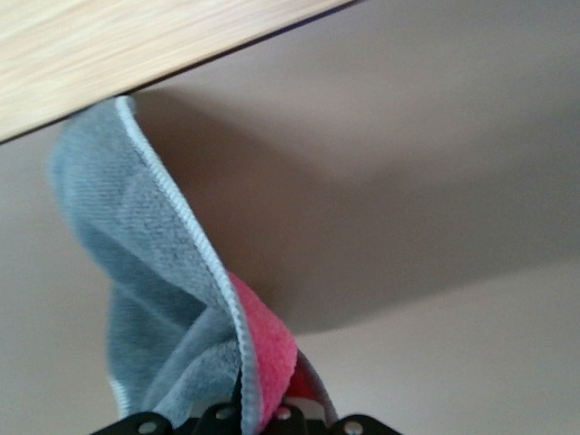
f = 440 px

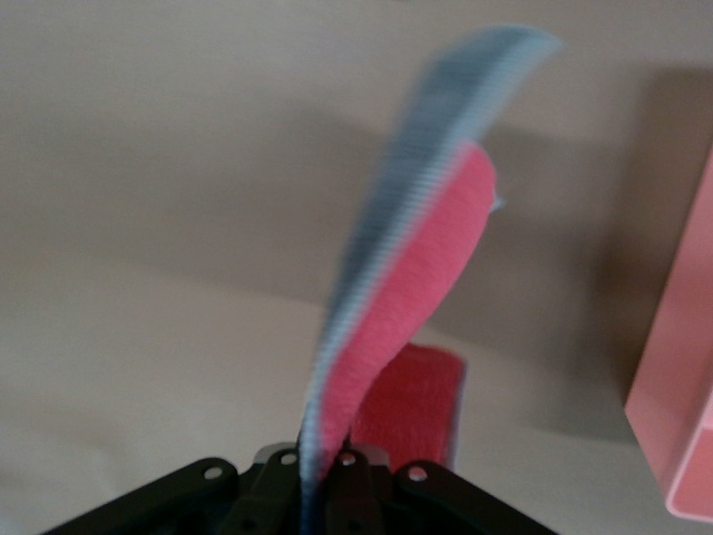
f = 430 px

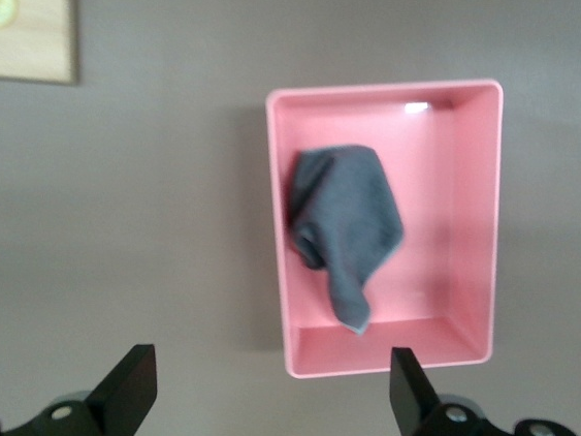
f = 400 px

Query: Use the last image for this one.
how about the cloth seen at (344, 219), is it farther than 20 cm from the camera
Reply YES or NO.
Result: YES.
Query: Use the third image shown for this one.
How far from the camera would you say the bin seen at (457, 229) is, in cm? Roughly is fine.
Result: Approximately 51 cm.
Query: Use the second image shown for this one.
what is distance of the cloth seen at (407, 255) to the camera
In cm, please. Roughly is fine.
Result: Approximately 16 cm.
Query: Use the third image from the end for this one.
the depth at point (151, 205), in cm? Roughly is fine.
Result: Approximately 19 cm.
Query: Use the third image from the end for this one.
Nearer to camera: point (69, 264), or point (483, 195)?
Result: Point (483, 195).
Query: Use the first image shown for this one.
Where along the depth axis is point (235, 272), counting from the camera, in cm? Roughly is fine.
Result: Approximately 23 cm.
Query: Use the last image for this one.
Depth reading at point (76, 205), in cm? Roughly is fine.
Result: Approximately 51 cm.
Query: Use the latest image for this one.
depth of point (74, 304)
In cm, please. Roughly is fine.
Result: Approximately 54 cm.
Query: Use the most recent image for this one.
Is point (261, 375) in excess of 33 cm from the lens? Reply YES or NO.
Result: YES.
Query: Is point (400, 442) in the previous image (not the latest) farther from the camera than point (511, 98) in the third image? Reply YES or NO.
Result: NO.
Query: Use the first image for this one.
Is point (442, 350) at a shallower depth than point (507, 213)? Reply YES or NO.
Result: NO.
